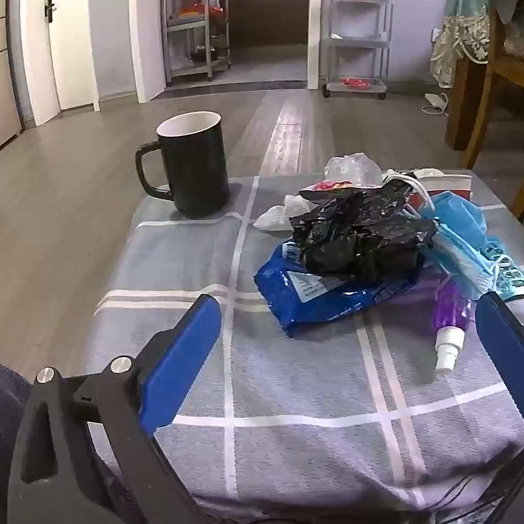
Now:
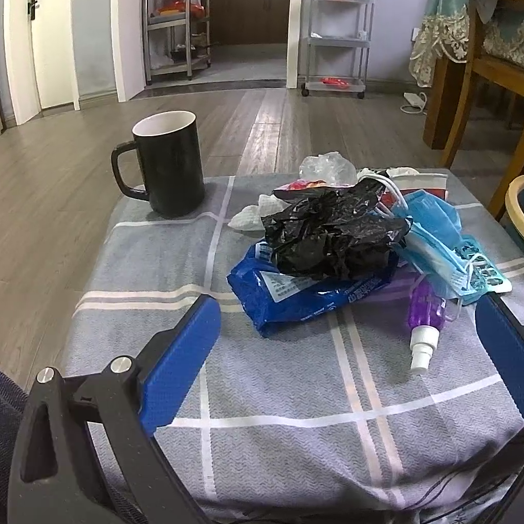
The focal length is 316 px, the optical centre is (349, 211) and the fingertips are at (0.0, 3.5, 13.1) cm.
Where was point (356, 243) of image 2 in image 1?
[386, 244]
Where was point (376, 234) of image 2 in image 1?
[405, 235]
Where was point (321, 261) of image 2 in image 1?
[349, 261]
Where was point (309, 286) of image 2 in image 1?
[336, 287]
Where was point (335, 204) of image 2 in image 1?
[362, 205]
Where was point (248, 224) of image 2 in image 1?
[274, 225]
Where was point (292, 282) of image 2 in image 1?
[320, 282]
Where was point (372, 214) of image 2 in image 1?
[399, 215]
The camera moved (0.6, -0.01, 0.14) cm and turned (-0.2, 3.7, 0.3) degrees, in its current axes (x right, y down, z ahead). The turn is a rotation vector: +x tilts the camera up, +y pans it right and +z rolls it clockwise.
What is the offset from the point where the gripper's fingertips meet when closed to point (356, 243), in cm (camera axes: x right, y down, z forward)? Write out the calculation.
Match in image 1: (386, 244)
Lens distortion: small
With the camera's turn undone = (386, 244) rotated by (0.2, -3.7, -0.3) degrees = (366, 243)
Shift in x = 366 - 356 = 10 px
Pixels from centre = 366 - 349 = 17 px
Depth = (focal length * move right - pixels from centre * move ahead) / shift = (316 * 0.6 - 17 * 0.14) / 10 = (189.6 - 2.38) / 10 = 187.22 / 10 = 18.7 cm
Right of the camera = (x - centre x) * depth / focal length = (356 - 349) * 18.7 / 316 = 0.4 cm
Down from the camera = (y - centre y) * depth / focal length = (243 - 211) * 18.7 / 316 = 1.9 cm
Offset = (right, down, depth) - fingertips = (0.4, 1.9, 18.7) - (0.0, 3.5, 13.1) = (0.4, -1.6, 5.6) cm
Would the fingertips close on that exact spot? no
